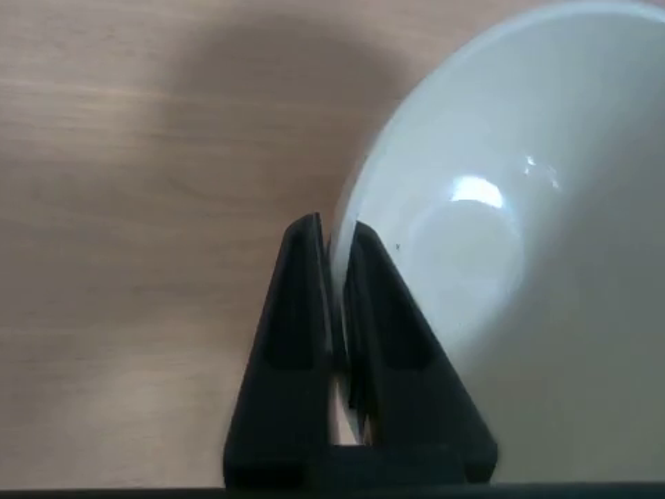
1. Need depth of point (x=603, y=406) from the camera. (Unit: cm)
15.7
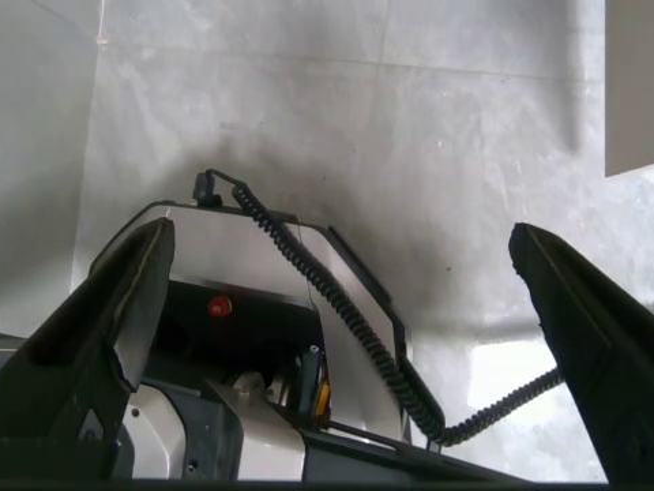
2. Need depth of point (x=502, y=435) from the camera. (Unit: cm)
73.0
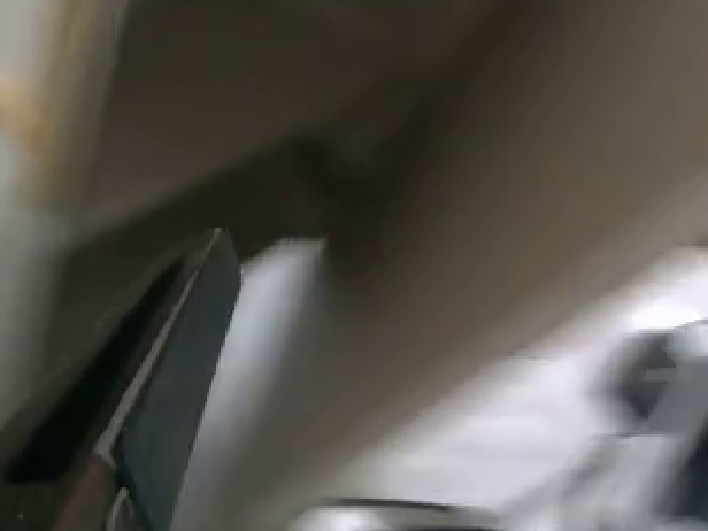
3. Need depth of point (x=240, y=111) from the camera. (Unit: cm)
54.5
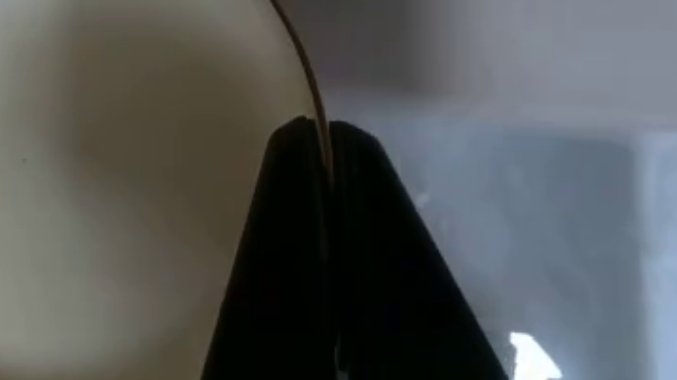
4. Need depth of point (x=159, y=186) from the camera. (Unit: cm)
16.1
